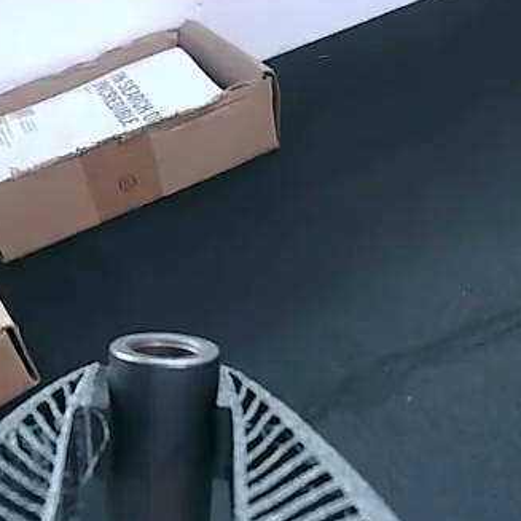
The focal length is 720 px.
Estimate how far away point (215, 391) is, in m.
0.13
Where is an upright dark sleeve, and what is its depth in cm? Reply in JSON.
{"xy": [160, 451], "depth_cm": 12.4}
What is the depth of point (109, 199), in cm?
43.2
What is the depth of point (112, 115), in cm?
46.1
